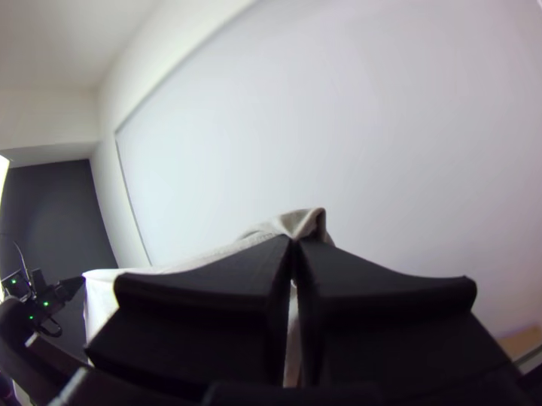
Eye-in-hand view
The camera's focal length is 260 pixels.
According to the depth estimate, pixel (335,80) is 554 mm from the camera.
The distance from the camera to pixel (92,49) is 979 mm.
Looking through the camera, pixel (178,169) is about 929 mm away.
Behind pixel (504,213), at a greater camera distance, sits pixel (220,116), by 335 mm.
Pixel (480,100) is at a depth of 392 mm.
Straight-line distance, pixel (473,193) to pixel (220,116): 732 mm.
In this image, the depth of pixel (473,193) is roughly 459 mm.
